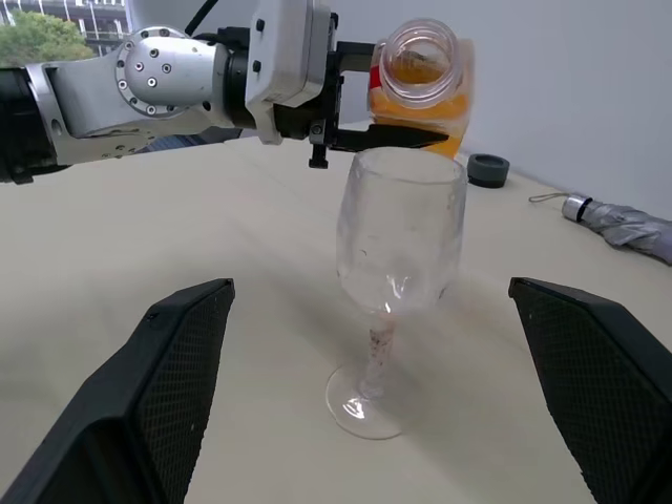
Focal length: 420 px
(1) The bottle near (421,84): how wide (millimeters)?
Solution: Approximately 64 mm.
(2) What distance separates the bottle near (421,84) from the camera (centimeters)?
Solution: Approximately 23.5 cm.
